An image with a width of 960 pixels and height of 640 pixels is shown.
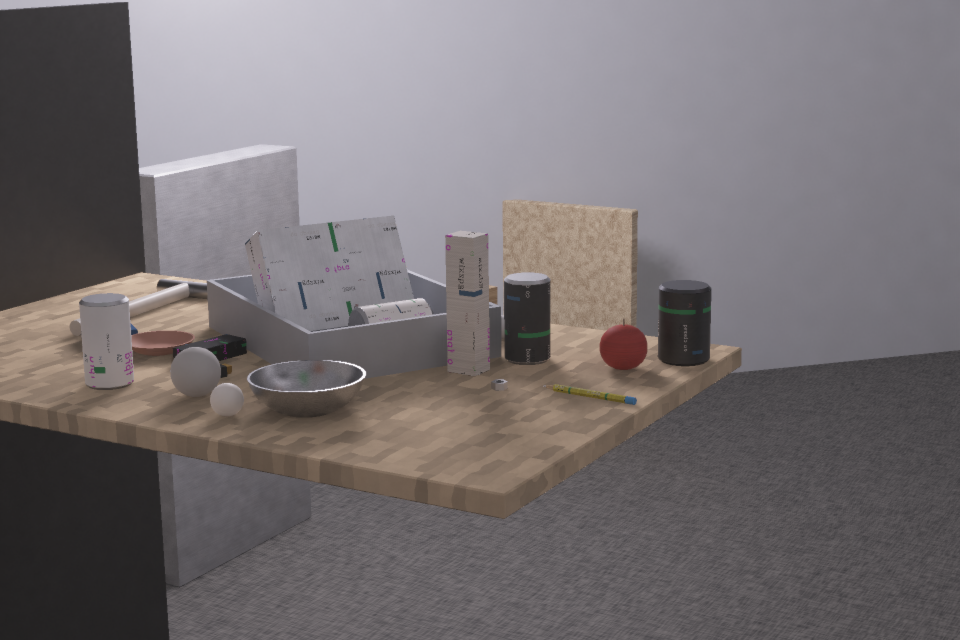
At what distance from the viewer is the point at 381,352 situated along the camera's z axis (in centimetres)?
221.3

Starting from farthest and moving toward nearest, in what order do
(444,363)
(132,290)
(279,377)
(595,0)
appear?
(595,0), (132,290), (444,363), (279,377)

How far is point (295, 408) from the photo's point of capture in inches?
78.82

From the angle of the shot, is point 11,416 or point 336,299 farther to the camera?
point 336,299

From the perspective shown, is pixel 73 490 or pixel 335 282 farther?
pixel 73 490

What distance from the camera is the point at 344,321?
2.372 m

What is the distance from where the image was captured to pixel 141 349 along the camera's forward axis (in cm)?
231.6

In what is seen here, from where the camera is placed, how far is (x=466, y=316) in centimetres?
219.9

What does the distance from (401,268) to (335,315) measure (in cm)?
13.7

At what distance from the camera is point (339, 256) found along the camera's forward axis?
239.8 centimetres

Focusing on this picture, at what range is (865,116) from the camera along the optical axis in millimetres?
5311

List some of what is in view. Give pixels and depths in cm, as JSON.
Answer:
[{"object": "bowl", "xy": [160, 342], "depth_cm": 239.8}]

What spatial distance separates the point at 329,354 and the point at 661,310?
0.470 metres

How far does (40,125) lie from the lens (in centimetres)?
266.2

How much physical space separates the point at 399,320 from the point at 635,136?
9.803 ft

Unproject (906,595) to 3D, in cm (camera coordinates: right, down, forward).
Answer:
(95.8, 61.9, 358.8)

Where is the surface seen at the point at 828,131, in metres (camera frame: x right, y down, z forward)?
(1.153, -0.623, 5.283)

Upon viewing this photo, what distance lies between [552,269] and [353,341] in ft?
9.226
